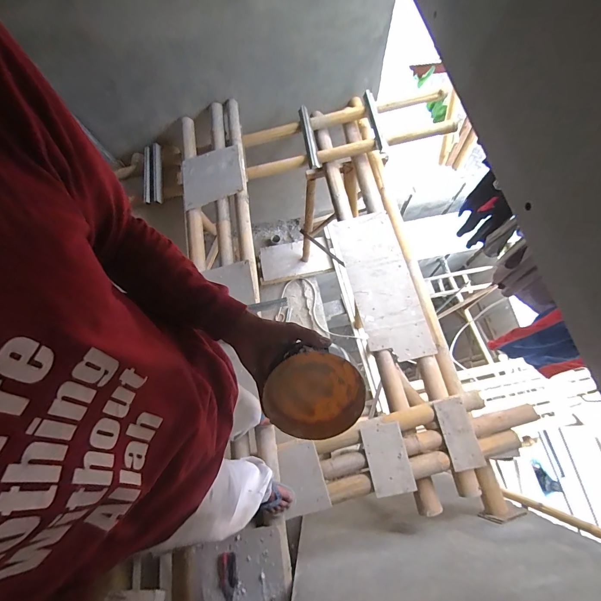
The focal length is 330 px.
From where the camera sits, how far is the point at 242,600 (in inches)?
45.69

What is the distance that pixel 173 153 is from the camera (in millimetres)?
2202

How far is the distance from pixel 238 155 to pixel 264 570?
6.183 ft

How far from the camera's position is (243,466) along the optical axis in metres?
0.982

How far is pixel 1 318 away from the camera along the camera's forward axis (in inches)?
7.09

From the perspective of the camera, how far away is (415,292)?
1.637 metres

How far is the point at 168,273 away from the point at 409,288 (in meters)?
1.409

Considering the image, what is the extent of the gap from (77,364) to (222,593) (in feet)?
4.514

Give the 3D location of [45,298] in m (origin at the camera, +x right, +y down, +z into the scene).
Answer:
(-0.157, -0.001, 0.202)

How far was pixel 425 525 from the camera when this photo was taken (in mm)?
1430

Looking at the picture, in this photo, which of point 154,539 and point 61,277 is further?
point 154,539

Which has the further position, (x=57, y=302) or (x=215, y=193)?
(x=215, y=193)

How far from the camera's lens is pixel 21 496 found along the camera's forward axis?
8.13 inches

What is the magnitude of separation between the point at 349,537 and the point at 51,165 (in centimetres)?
183.3

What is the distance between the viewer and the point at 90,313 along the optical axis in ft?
0.777

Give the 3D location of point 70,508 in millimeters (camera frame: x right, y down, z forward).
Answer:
(-169, 153, 241)

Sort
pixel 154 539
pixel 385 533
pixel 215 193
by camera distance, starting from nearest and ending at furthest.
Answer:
pixel 154 539
pixel 385 533
pixel 215 193

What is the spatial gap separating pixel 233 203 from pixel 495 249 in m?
1.350

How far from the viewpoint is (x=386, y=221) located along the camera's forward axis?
1730 mm

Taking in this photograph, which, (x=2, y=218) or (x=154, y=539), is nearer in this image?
(x=2, y=218)

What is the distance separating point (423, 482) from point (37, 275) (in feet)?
5.020

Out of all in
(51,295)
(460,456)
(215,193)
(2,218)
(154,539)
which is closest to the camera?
(2,218)

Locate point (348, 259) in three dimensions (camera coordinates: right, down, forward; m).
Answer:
(0.252, -0.216, 1.719)
